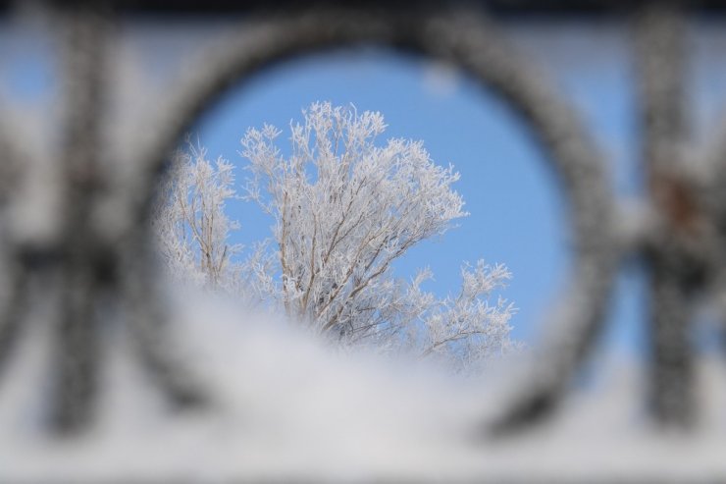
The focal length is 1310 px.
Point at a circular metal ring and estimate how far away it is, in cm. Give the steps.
Location: (492, 75)
Edges: (249, 24), (614, 267)
Span in the image = sqrt((614 - 249)^2 + (267 - 24)^2) = 438 px
Actual span ≈ 11.5 cm
Distance = focal length * actual span / span in the image = 1310 * 11.5 / 438 = 34.4 cm
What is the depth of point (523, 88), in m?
0.341
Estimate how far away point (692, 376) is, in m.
0.336
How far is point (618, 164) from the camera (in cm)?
34.7
